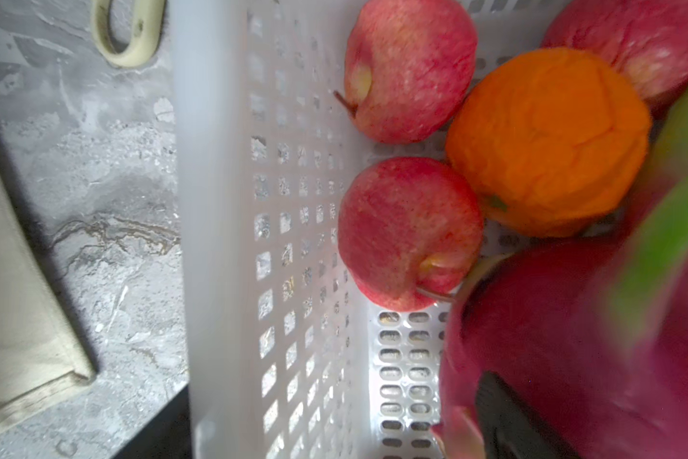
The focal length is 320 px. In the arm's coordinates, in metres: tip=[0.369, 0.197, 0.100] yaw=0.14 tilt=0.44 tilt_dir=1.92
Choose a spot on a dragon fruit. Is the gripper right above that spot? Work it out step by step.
Dragon fruit: pixel (600, 353)
Spot straight below the gripper: (358, 306)
Offset right in the image ≈ 0.070 m
Offset up in the image ≈ 0.014 m, after correcting for the viewing angle (in raw pixels, the point is below the landing spot)
Image right, in the arm's axes = (cos(yaw), sin(yaw)) = (cos(0.14), sin(0.14)) = (0.990, 0.140)
Image up, in the arm's axes = (-sin(yaw), cos(yaw)) = (-0.140, 0.990)
Move = offset right × image right + offset up × image up = 0.070 × (0.990, 0.140) + 0.014 × (-0.140, 0.990) = (0.067, 0.024) m
New position = tip + move = (0.369, 0.197) + (0.067, 0.024) = (0.436, 0.221) m
Distance to move = √(0.067² + 0.024²) = 0.071 m
Lined up (within 0.02 m)? 0.071 ≥ 0.02, so no
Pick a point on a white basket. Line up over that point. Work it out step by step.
White basket: pixel (220, 178)
Spot straight below the gripper: (358, 306)
Offset right in the image ≈ -0.029 m
Offset up in the image ≈ 0.059 m
Image right, in the arm's axes = (cos(yaw), sin(yaw)) = (cos(0.14), sin(0.14)) = (0.990, 0.140)
Image up, in the arm's axes = (-sin(yaw), cos(yaw)) = (-0.140, 0.990)
Move = offset right × image right + offset up × image up = -0.029 × (0.990, 0.140) + 0.059 × (-0.140, 0.990) = (-0.037, 0.054) m
New position = tip + move = (0.369, 0.197) + (-0.037, 0.054) = (0.332, 0.251) m
Distance to move = √((-0.037)² + 0.054²) = 0.065 m
Lined up before moving (within 0.02 m)? 0.065 ≥ 0.02, so no
